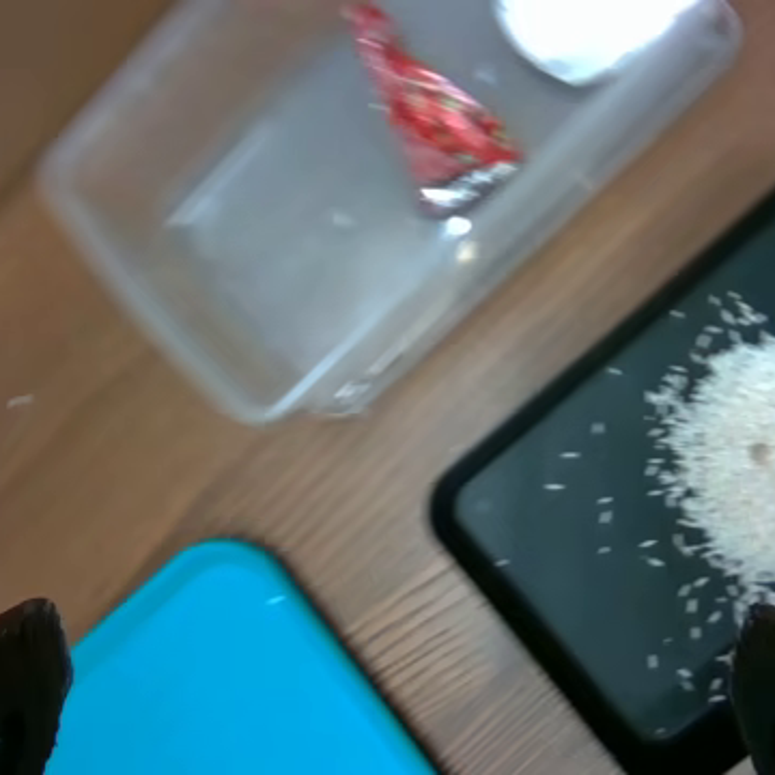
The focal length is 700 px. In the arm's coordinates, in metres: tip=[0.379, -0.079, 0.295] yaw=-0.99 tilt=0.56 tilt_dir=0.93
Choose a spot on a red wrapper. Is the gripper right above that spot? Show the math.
Red wrapper: at (461, 153)
Going straight down, the gripper lands at: (514, 499)
Error right in the picture ≈ -0.025 m
Error up in the picture ≈ 0.189 m
Picture right, in the arm's axes = (cos(yaw), sin(yaw)) = (cos(-0.99), sin(-0.99)) = (0.549, -0.836)
Picture up, in the arm's axes = (-sin(yaw), cos(yaw)) = (0.836, 0.549)
Move = error right * picture right + error up * picture up = -0.025 * (0.549, -0.836) + 0.189 * (0.836, 0.549) = (0.144, 0.125) m
Target = tip + move = (0.379, -0.079) + (0.144, 0.125) = (0.523, 0.046) m
Distance to move = sqrt(0.144^2 + 0.125^2) = 0.191 m
Lined up (within 0.02 m)? 0.191 >= 0.02, so no
